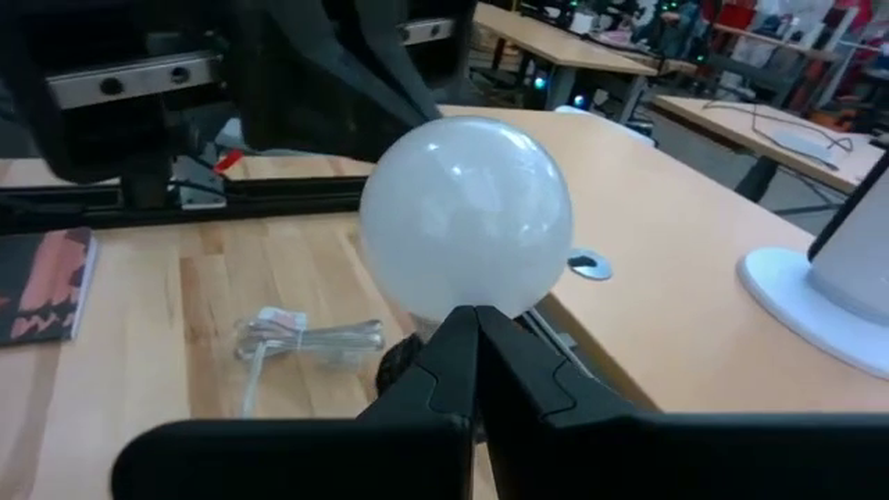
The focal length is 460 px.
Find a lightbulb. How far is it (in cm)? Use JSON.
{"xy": [464, 199], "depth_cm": 11.7}
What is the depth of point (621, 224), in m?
0.771
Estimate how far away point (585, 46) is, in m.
2.594
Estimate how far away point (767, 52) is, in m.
3.623
